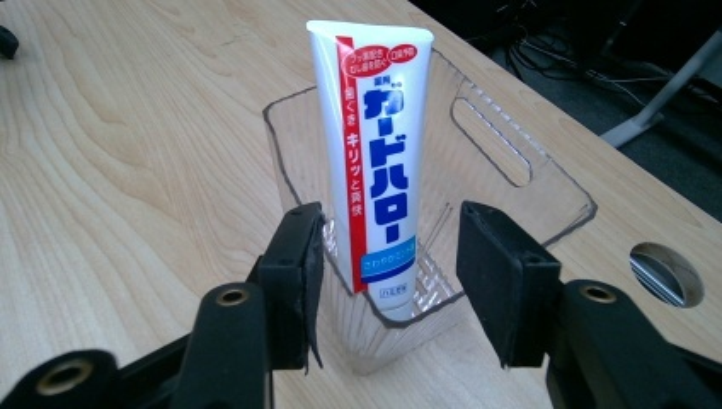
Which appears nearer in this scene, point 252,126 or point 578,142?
point 252,126

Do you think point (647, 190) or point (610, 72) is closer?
point (647, 190)

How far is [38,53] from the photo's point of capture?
12.69 inches

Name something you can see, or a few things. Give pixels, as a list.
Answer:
- clear plastic bin [527,193]

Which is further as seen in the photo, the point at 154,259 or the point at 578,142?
the point at 578,142

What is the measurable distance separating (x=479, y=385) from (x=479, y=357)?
0.016 m

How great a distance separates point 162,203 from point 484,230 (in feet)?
0.756

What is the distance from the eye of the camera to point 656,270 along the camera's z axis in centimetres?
27.0

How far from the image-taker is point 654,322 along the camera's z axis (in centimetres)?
23.6

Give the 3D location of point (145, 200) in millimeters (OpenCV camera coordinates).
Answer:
(-145, -3, 249)

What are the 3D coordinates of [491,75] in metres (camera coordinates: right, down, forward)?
(0.133, -0.130, 0.375)

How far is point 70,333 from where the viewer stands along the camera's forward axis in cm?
19.6

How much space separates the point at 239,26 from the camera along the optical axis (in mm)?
378

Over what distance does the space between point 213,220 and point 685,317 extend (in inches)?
12.46

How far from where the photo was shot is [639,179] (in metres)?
0.311

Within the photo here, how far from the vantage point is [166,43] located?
0.349 m

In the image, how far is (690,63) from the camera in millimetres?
1214

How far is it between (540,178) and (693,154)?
1.643m
